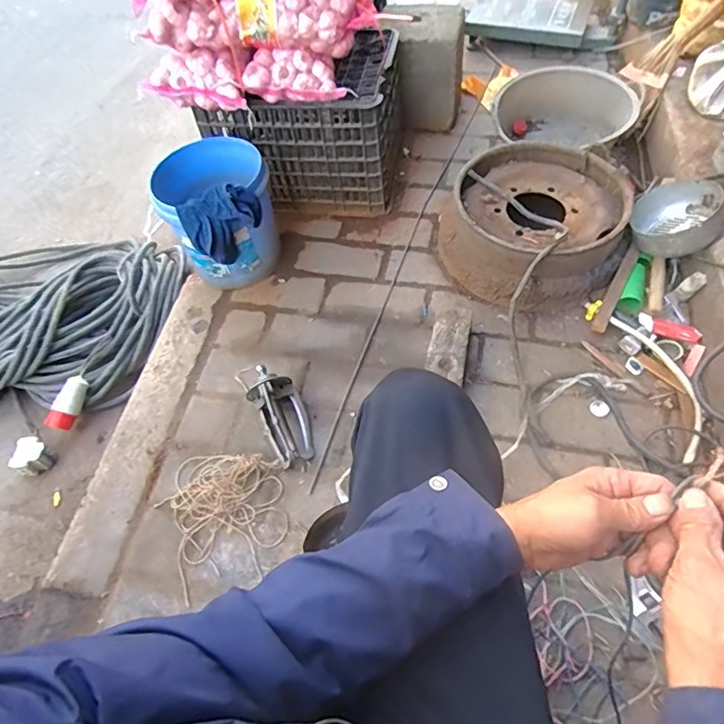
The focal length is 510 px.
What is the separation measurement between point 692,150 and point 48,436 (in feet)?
6.15

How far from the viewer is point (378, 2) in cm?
166.6

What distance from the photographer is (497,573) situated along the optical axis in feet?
1.34

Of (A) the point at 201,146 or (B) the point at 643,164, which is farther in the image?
(B) the point at 643,164

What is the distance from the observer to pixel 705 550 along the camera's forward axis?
338mm

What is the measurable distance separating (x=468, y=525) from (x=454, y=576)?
1.61 inches

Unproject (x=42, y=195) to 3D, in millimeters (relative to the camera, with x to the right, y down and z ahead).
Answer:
(-1478, -771, 2372)

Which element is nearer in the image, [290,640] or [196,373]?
[290,640]

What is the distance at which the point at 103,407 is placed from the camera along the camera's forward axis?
1.40 m

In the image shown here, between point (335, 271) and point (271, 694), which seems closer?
point (271, 694)

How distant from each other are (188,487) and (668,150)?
144.3 centimetres

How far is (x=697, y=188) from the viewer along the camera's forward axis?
3.839 feet

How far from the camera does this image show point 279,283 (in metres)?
1.34

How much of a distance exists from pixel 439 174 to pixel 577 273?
0.58 m

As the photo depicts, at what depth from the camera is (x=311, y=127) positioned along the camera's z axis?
125.7 cm

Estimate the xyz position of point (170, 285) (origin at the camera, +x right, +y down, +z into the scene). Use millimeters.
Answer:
(-524, -209, 1405)

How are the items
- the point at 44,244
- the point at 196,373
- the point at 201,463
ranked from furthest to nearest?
the point at 44,244 > the point at 196,373 > the point at 201,463

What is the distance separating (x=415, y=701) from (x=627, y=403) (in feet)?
2.70

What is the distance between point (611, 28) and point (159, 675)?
2.35m

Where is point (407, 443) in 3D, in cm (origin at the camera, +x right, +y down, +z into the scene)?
(4.5, 8.0, 50.3)

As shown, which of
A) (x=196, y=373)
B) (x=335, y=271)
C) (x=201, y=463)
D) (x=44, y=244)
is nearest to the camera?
(x=201, y=463)

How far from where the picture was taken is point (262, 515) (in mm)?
976

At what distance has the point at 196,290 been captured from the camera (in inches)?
53.77
